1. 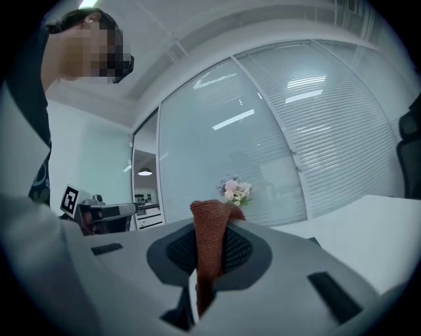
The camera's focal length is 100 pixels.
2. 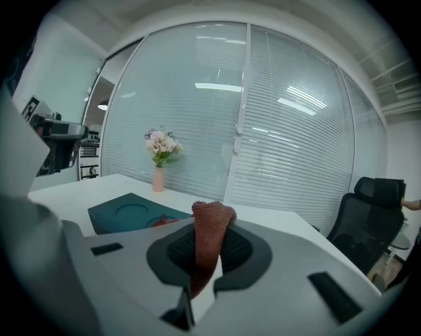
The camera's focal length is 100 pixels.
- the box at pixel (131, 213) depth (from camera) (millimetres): 187
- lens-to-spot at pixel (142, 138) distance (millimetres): 559
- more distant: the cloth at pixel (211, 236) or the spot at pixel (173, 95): spot at pixel (173, 95)
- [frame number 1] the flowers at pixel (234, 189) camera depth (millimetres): 429
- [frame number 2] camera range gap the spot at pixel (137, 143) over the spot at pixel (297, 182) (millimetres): 91
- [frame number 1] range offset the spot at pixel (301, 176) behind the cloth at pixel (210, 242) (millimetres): 338
